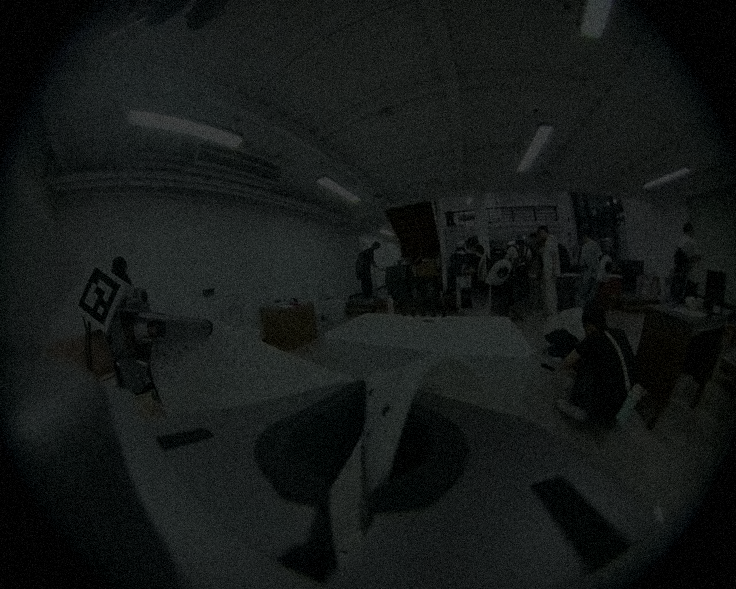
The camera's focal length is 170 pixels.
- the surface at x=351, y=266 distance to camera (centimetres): 551
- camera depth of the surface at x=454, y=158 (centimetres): 240
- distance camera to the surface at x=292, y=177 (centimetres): 265
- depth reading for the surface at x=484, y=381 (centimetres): 85
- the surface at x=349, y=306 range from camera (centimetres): 467
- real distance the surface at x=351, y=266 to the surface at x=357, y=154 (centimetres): 348
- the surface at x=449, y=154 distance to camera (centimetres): 231
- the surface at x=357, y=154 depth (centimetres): 230
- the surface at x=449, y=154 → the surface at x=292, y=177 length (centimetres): 277
